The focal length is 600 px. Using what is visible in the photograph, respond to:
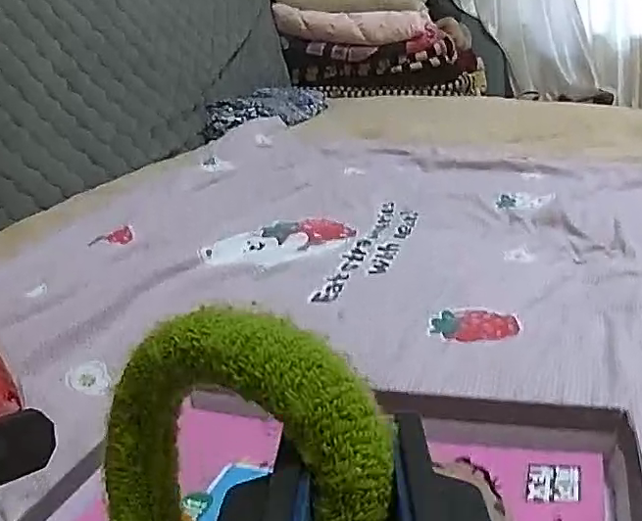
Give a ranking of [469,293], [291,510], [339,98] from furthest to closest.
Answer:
[339,98] > [469,293] > [291,510]

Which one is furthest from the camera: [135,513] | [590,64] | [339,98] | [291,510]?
[590,64]

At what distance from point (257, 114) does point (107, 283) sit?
89.7 cm

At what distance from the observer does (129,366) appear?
0.126 m

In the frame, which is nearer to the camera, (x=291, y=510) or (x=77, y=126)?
(x=291, y=510)

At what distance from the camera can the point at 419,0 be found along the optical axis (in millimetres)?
1890

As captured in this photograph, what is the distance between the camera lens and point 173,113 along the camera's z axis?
134.8cm

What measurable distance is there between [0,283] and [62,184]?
42.9cm

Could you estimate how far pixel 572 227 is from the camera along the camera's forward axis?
0.662 metres

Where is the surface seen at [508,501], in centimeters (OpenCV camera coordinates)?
(10.3, 13.4, 30.3)

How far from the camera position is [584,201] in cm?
72.8

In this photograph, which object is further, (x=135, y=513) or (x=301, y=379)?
(x=135, y=513)

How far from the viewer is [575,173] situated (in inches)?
32.82

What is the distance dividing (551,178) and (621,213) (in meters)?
0.152

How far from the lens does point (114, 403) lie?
5.10 inches

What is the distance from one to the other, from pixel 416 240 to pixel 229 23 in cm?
120.6

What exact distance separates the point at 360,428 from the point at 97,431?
353mm

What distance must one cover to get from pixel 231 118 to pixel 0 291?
36.04 inches

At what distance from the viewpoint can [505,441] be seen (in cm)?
34.7

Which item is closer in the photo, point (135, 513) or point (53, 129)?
point (135, 513)

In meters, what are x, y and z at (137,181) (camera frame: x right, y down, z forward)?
(-0.314, -0.135, 0.992)

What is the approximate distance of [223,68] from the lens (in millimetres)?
1565

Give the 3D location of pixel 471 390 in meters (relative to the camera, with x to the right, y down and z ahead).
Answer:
(0.109, 0.094, 0.419)
